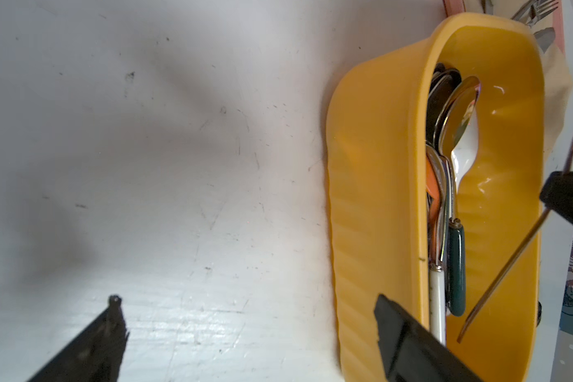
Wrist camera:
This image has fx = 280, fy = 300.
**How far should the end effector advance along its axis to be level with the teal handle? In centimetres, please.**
Estimated 10.6 centimetres.

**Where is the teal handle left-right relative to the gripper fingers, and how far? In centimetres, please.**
17.2 centimetres right, more or less.

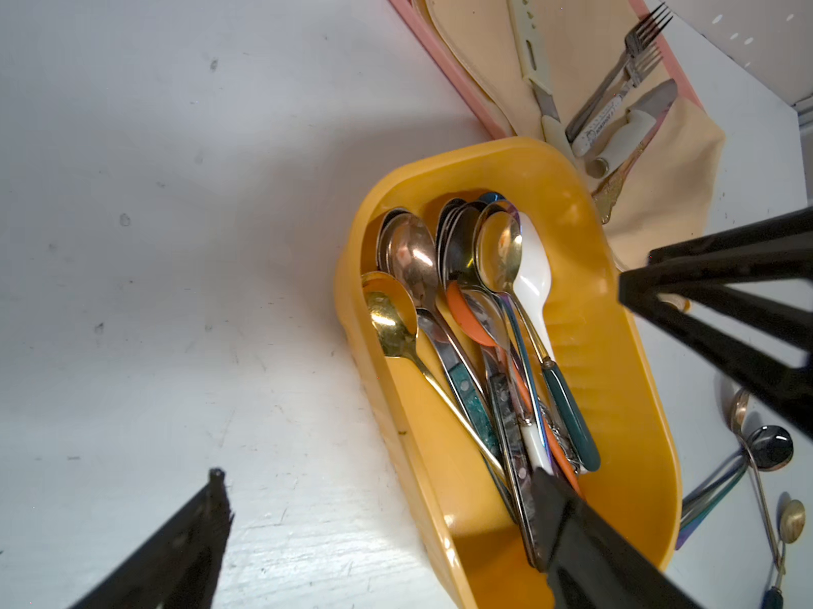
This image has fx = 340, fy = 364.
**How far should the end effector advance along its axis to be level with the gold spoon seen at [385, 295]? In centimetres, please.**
Estimated 9.8 centimetres.

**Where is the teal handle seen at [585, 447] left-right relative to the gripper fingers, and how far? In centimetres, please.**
14.4 centimetres right, more or less.

